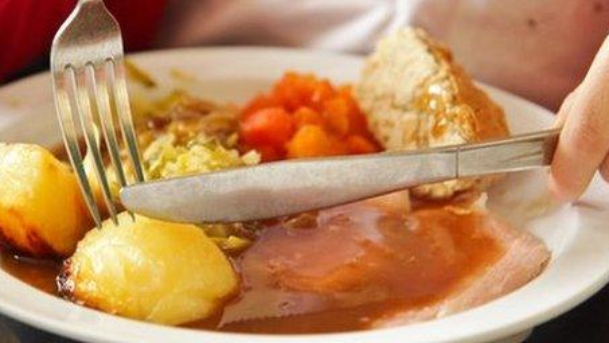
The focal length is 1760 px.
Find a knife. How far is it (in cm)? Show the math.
Position in the image: (330, 182)
Edge pixels: (124, 206), (551, 149)
Apparent span = √((551 - 124)² + (206 - 149)²) = 431 px
Real span ≈ 13.3 cm
Distance from the camera = focal length × real span / apparent span = 1760 × 13.3 / 431 = 54.3 cm
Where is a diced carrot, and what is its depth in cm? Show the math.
Position in the image: (268, 127)
Edge pixels: (241, 131), (295, 124)
Apparent span = √((295 - 241)² + (131 - 124)²) = 54 px
Real span ≈ 1.9 cm
Distance from the camera = focal length × real span / apparent span = 1760 × 1.9 / 54 = 61.9 cm
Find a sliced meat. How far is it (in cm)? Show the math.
Position in the image: (379, 268)
Edge pixels: (223, 311), (543, 246)
Apparent span = √((543 - 223)² + (311 - 246)²) = 327 px
Real span ≈ 10.0 cm
Distance from the camera = focal length × real span / apparent span = 1760 × 10.0 / 327 = 53.8 cm
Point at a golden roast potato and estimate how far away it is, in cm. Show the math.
Position in the image: (148, 271)
Edge pixels: (63, 264), (237, 277)
Apparent span = √((237 - 63)² + (277 - 264)²) = 174 px
Real span ≈ 5.1 cm
Distance from the camera = focal length × real span / apparent span = 1760 × 5.1 / 174 = 51.6 cm
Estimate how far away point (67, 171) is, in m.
0.560
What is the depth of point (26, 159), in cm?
55.1
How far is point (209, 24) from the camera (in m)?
0.748
